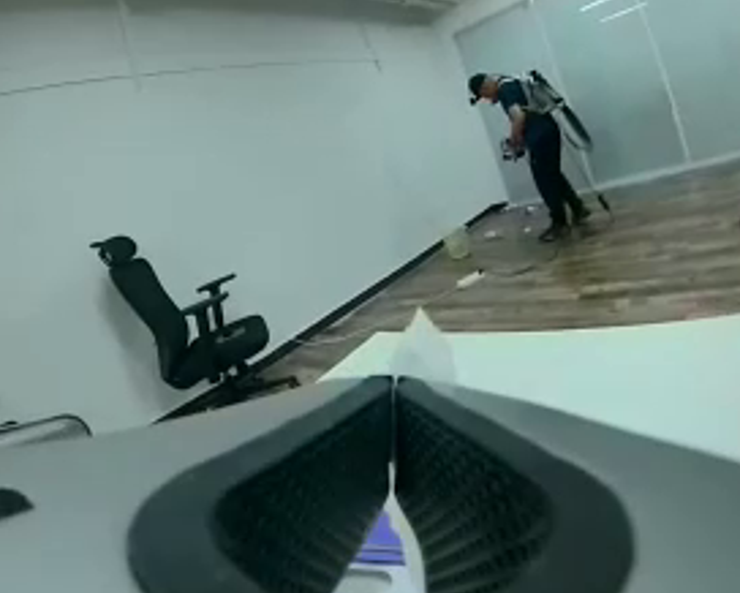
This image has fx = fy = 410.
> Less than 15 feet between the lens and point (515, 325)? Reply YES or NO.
YES
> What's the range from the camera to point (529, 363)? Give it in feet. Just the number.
1.6
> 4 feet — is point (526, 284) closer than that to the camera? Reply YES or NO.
NO
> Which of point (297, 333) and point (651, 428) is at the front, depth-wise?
point (651, 428)
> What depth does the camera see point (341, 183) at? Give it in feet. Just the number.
10.5
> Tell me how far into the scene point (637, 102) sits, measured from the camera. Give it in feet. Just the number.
10.5
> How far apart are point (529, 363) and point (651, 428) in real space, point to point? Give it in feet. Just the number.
0.6
